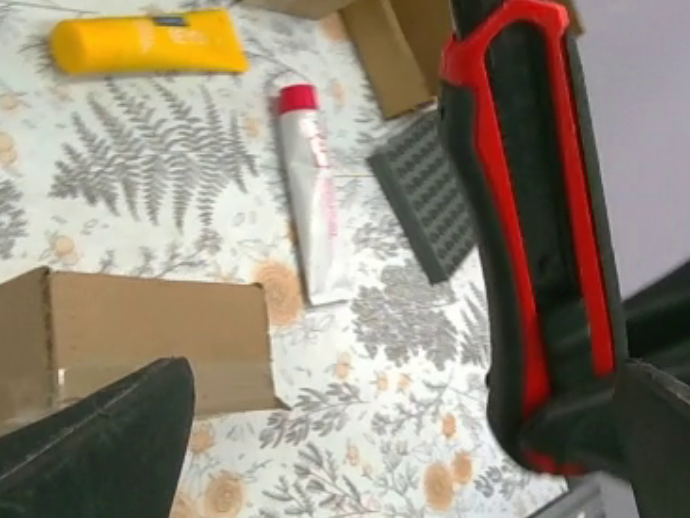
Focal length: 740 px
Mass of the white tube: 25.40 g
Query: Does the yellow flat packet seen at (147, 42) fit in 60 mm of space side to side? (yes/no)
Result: yes
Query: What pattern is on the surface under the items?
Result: It has grey ferns and leaves with pale orange flowers on white.
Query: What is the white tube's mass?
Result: The white tube's mass is 25.40 g.
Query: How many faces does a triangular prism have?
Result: Five faces
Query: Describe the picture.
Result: A yellow tube, a white tube with a red cap, cardboard boxes and a dark grey block lie on a floral-patterned surface, with a large red and black handle-like object close to the camera.
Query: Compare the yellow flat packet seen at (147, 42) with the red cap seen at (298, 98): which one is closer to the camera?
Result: yellow flat packet
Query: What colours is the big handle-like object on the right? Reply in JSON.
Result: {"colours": ["red", "black"]}
